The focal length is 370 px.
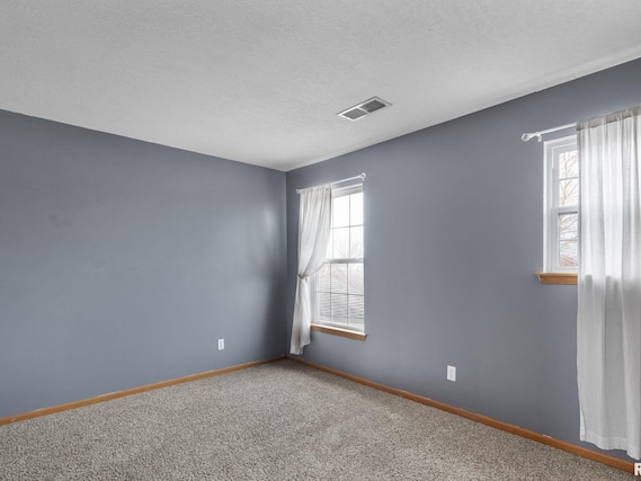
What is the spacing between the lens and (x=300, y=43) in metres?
2.03

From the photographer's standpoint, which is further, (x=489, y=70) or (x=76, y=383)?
(x=76, y=383)

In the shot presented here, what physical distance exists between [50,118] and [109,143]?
1.53ft

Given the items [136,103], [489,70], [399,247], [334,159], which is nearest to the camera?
[489,70]

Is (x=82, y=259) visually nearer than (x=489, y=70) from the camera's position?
No

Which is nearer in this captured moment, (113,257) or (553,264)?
(553,264)

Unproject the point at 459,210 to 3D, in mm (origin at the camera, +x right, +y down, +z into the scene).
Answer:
(1120, -246, 2979)

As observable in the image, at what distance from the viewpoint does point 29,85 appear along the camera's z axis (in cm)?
253

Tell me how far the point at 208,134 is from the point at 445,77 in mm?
2144

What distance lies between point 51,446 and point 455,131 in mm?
3727

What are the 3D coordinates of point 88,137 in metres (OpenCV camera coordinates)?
(-2.06, -0.91, 3.35)

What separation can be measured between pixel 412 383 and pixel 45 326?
3118 millimetres

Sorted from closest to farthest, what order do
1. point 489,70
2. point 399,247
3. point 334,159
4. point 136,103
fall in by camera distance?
point 489,70, point 136,103, point 399,247, point 334,159

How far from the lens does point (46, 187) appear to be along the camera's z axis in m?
3.14

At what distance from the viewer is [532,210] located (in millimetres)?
2550

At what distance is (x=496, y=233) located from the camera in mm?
2745

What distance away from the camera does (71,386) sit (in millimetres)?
3197

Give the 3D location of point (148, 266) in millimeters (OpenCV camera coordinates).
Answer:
(-1683, 253, 3678)

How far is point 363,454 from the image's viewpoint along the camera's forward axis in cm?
235

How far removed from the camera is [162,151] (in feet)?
12.5

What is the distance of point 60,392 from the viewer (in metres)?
3.14

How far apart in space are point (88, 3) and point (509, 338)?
314 cm

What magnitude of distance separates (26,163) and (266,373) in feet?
9.58
